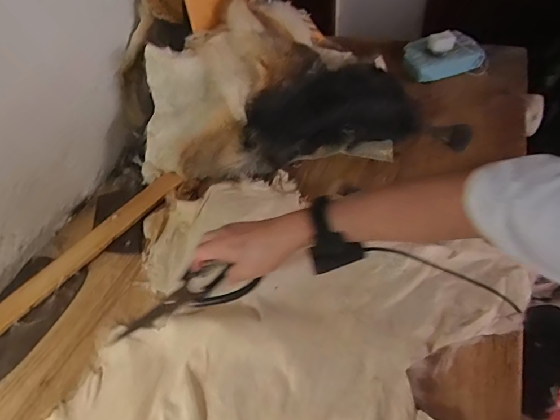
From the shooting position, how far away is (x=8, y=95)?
0.71 m

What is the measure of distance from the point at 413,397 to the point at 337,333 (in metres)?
0.12

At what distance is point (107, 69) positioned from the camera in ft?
2.54

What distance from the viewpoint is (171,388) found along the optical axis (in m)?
0.53

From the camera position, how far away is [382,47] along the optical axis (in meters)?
1.08

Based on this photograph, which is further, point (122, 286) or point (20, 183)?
point (20, 183)

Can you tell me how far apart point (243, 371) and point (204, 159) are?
40.1 cm

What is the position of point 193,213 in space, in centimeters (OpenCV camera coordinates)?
(-15.2, 0.6, 71.9)

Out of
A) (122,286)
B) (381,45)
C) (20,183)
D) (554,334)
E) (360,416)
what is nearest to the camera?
(360,416)

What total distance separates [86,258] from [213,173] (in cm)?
27.3

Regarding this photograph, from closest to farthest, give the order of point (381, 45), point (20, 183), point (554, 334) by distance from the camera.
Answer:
point (20, 183) < point (381, 45) < point (554, 334)

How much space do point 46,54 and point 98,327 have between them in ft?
1.59

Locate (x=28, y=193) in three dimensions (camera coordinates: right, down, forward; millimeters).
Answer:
(-455, -30, 738)

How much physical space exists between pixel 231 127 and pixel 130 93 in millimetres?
245

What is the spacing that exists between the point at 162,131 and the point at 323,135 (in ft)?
0.98

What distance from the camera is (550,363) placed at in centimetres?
134.0

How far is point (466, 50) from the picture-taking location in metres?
0.96

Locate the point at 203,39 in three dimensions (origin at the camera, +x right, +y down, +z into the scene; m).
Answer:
(-0.142, -0.317, 0.758)

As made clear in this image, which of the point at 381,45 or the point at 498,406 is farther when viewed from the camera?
the point at 381,45

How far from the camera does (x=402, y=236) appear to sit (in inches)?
17.75

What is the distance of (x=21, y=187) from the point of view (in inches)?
28.60

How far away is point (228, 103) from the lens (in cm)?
74.6
